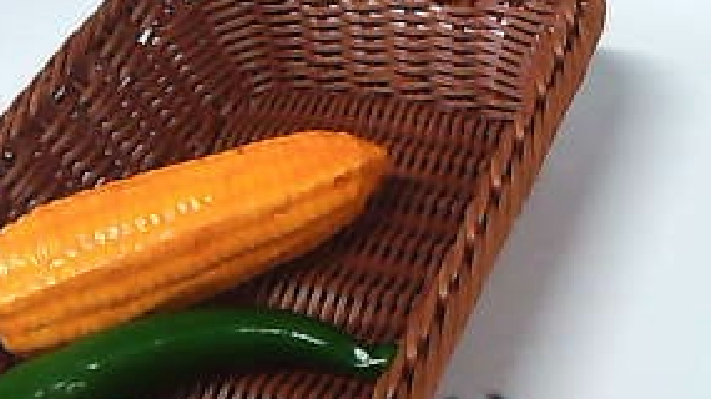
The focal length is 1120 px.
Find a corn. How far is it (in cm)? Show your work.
Pixel: (96, 258)
Opposite edges: (158, 171), (199, 300)
Apparent size = √((199 - 158)² + (300 - 171)²) = 135 px
Real size ≈ 4.4 cm
Depth = focal length · real size / apparent size = 1120 · 4.4 / 135 = 36.5 cm
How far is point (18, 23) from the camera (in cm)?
57.1
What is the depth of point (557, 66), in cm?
36.6
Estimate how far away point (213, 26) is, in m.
0.458
